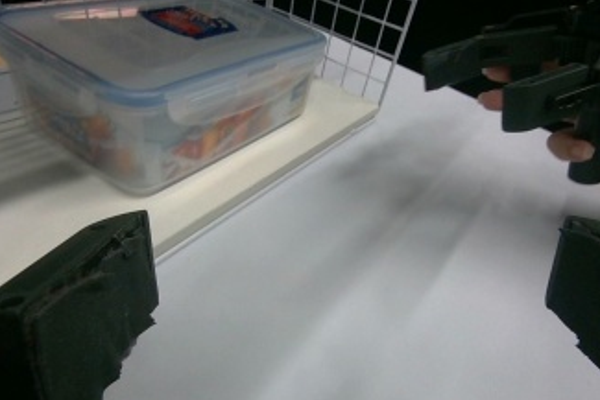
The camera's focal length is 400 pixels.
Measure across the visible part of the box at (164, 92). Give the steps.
Physical size ≈ 19.1 cm
Edges: (22, 104), (309, 81)
Size in the image = √((309 - 22)² + (104 - 81)²) = 288 px
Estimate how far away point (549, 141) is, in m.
0.282
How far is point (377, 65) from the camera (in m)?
0.526
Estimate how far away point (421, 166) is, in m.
0.362
